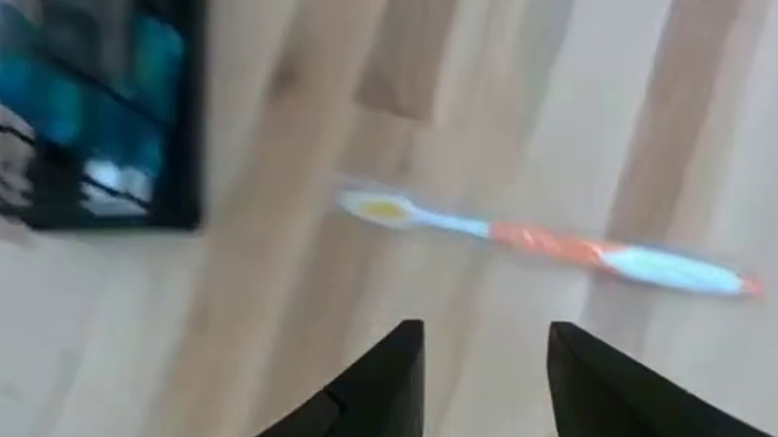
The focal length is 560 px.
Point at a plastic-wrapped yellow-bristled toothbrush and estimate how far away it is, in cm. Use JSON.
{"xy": [646, 264], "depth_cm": 24.6}
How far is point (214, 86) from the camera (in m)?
0.276
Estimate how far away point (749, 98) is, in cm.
25.3
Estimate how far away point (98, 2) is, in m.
0.206
